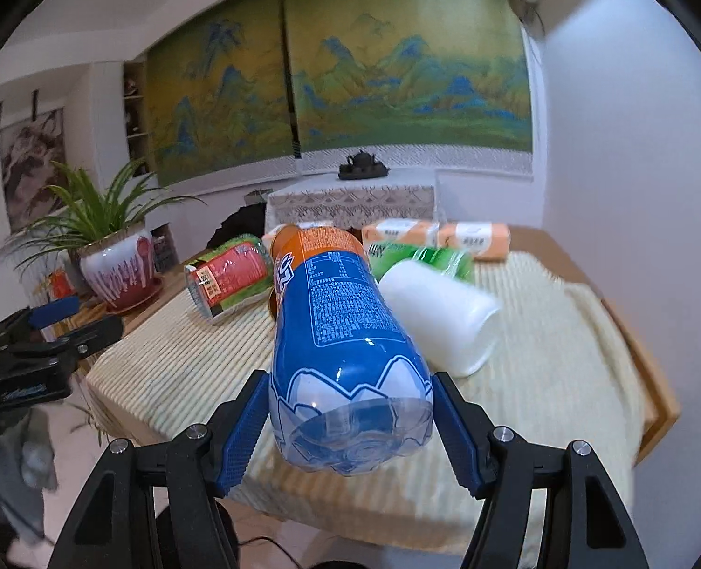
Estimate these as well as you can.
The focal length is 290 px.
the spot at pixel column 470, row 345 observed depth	7.4 in
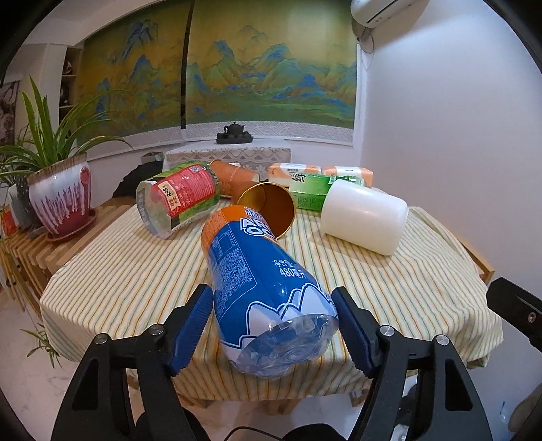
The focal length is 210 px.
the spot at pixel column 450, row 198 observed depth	27.9 in
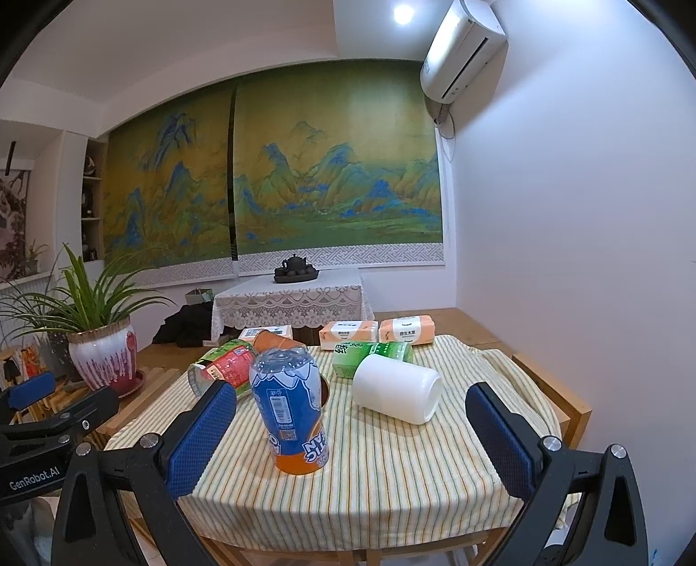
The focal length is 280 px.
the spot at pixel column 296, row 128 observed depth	68.0 in
